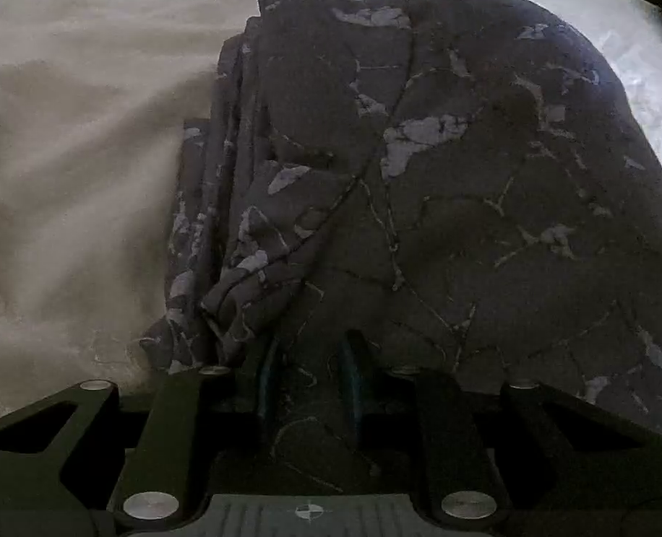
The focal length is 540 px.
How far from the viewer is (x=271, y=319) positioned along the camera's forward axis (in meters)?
0.140

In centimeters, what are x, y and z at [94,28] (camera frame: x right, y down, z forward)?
(-14.5, -14.5, 28.4)

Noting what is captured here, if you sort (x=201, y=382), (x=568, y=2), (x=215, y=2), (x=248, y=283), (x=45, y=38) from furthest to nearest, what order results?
(x=568, y=2) → (x=215, y=2) → (x=45, y=38) → (x=248, y=283) → (x=201, y=382)

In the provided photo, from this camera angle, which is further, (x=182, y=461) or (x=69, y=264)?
(x=69, y=264)

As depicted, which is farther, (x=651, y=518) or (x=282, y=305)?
(x=282, y=305)

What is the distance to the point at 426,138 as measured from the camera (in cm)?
16.7

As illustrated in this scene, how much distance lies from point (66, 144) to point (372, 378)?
0.553 ft

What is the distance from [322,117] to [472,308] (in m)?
0.076

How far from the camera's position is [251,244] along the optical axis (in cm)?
14.5

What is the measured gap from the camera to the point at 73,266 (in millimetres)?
163

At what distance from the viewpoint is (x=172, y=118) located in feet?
0.766

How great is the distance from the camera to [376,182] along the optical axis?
0.525 feet

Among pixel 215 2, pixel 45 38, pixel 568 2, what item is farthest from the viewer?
pixel 568 2

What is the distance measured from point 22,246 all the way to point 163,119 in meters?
0.097

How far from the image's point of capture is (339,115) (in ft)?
0.554

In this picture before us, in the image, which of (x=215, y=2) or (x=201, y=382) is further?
(x=215, y=2)

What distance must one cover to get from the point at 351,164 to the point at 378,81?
0.037m

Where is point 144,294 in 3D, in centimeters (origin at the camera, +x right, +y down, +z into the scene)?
(-6.1, 0.9, 17.0)

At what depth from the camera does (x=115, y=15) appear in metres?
0.303

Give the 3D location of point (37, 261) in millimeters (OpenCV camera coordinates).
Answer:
(-97, -1, 160)

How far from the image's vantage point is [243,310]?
13.7 cm

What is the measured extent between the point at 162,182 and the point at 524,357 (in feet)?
0.478

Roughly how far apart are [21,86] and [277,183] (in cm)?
16.3
